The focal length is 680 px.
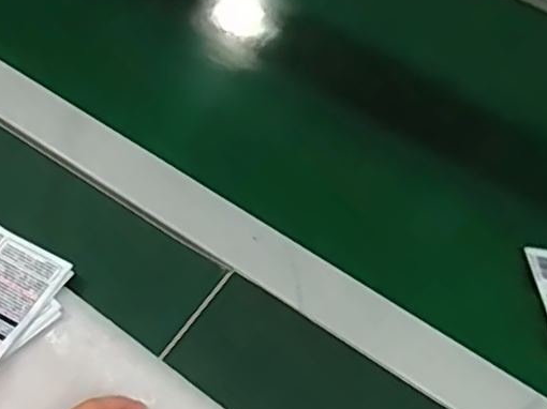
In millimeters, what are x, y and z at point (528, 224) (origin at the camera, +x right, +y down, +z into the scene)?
(203, 20, 605)

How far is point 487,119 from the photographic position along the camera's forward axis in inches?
33.20

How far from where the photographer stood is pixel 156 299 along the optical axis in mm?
574

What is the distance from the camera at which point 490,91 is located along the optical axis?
2.766ft

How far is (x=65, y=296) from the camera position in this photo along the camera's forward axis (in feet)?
1.569

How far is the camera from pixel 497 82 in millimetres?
841

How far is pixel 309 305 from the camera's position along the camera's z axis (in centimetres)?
52.7

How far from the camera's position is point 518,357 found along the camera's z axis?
0.589m

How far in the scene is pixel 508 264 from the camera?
60.0 cm

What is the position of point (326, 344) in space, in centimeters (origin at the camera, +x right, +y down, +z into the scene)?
(3.7, 10.0, 48.9)

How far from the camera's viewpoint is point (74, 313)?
476 mm
